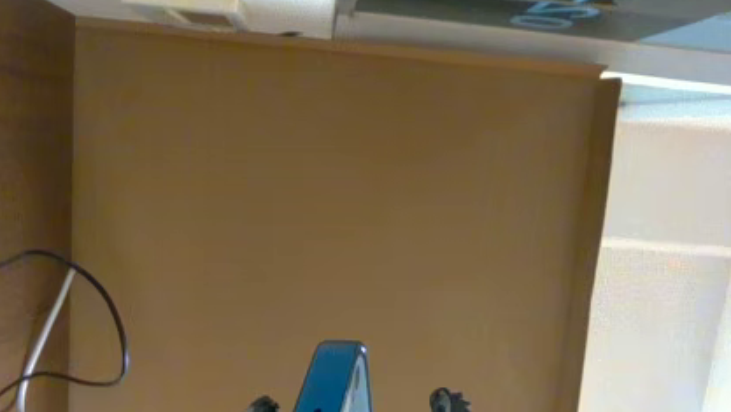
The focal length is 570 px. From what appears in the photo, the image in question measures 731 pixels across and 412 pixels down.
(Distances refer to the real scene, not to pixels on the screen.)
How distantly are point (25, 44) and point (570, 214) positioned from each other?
29.98 inches

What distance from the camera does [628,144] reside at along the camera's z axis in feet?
6.352

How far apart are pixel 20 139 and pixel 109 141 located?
154mm

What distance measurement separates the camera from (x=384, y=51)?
0.829 m

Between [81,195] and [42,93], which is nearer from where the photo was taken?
[42,93]

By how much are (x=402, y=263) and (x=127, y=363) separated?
44.1 cm

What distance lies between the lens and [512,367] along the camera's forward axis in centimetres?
86.3

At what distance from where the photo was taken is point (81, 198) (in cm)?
83.7

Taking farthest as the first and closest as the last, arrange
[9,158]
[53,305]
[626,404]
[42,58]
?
[626,404] > [53,305] > [42,58] > [9,158]

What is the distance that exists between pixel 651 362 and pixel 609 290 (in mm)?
386

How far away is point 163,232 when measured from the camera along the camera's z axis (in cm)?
84.0

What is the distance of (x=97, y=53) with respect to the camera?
2.705ft

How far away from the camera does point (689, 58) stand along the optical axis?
2.690ft

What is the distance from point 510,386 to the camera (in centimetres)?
86.5

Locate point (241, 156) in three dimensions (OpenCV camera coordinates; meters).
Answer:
(-0.182, -0.071, 0.834)

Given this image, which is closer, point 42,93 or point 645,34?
point 42,93

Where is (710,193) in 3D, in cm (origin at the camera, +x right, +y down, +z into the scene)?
(118.4, -4.1, 195.2)

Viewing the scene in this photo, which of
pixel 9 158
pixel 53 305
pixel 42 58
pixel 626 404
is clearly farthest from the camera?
pixel 626 404

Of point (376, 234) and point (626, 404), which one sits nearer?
point (376, 234)

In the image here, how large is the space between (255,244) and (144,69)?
11.79 inches

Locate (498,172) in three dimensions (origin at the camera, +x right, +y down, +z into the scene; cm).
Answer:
(19.6, -4.8, 84.2)

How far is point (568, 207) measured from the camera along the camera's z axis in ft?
2.779

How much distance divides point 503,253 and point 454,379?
207 millimetres
